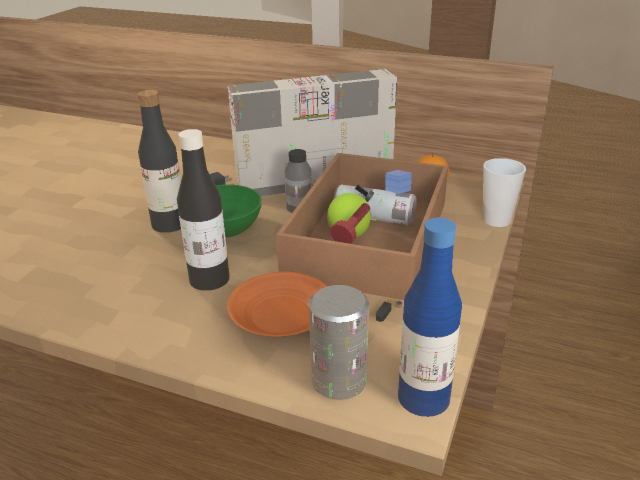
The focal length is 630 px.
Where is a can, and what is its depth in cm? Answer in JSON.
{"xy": [339, 341], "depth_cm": 68.0}
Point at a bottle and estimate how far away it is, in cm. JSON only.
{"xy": [430, 326], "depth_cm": 64.0}
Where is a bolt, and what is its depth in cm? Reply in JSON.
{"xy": [347, 229], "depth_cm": 91.8}
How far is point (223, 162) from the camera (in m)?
1.297
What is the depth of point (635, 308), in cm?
208.2
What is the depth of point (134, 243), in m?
1.033
